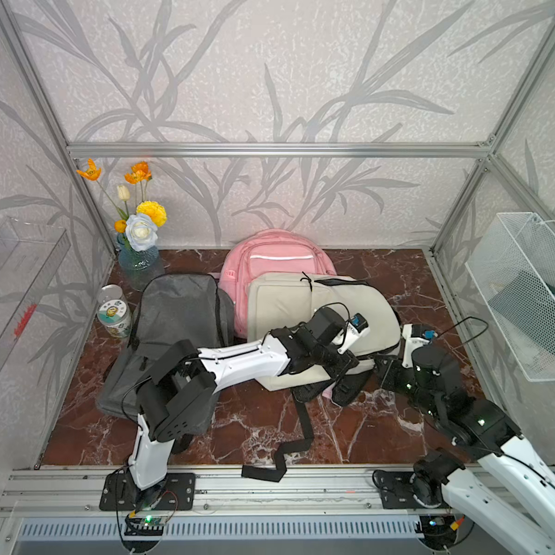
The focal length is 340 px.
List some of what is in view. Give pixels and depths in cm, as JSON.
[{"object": "white wire mesh basket", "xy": [533, 292], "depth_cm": 67.9}, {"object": "blue glass vase", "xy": [131, 259], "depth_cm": 103.5}, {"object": "artificial flower bouquet", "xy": [139, 223], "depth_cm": 82.0}]
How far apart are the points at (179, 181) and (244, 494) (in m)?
0.87
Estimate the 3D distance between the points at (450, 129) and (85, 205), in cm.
110.5
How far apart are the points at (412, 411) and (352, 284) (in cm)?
37.8
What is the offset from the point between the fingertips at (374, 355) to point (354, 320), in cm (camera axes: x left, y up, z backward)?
5.6, 8.4, 3.3
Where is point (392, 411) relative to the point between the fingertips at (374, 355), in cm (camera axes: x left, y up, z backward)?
-7.7, -16.4, -9.7
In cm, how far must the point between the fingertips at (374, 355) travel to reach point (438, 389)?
21.6
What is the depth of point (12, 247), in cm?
78.8
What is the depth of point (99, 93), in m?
0.86
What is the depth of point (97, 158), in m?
0.99
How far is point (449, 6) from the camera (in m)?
0.74
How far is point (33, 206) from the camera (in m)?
0.86
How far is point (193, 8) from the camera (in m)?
0.73
